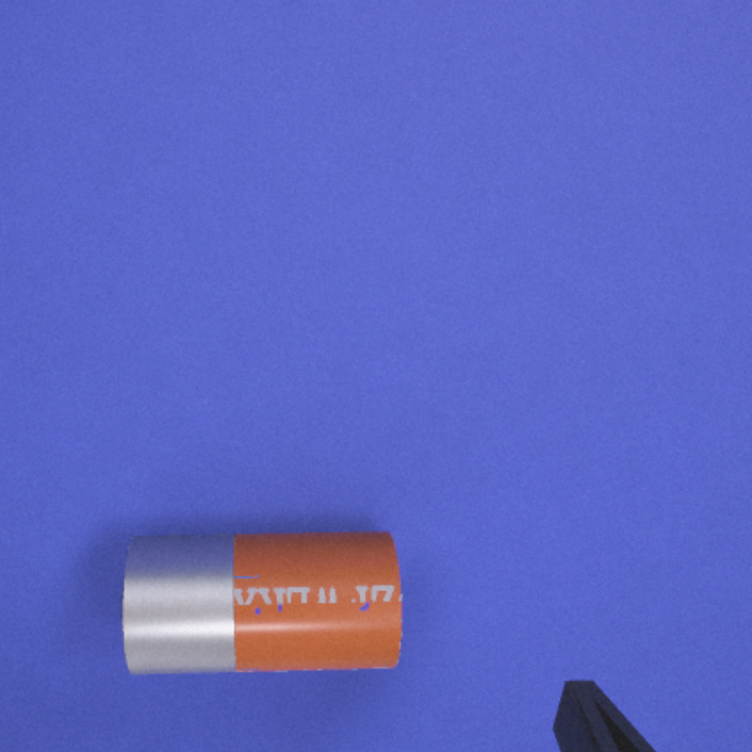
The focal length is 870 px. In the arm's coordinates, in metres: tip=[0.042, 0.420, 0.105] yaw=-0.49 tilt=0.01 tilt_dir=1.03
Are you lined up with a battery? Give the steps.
Battery: at (261, 602)
Going straight down, the gripper lands at: (245, 635)
Error right in the picture ≈ 0.003 m
Error up in the picture ≈ 0.005 m
Picture right, in the arm's axes = (cos(yaw), sin(yaw)) = (cos(-0.49), sin(-0.49)) = (0.882, -0.471)
Picture up, in the arm's axes = (-sin(yaw), cos(yaw)) = (0.471, 0.882)
Move = error right × picture right + error up × picture up = 0.003 × (0.882, -0.471) + 0.005 × (0.471, 0.882) = (0.005, 0.003) m
Goal = tip + move = (0.042, 0.420) + (0.005, 0.003) = (0.047, 0.423) m
Length of the move = √(0.005² + 0.003²) = 0.006 m
Lined up (within 0.02 m)? 0.006 < 0.02, so yes
